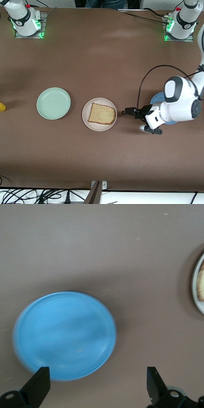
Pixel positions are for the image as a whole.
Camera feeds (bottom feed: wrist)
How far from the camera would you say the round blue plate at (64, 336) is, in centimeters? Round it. 36
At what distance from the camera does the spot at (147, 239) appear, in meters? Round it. 0.34
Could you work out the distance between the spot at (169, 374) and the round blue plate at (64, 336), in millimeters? 307
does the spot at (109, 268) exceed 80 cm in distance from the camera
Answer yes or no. No.
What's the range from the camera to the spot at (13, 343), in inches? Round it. 14
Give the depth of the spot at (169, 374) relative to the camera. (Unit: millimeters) 444
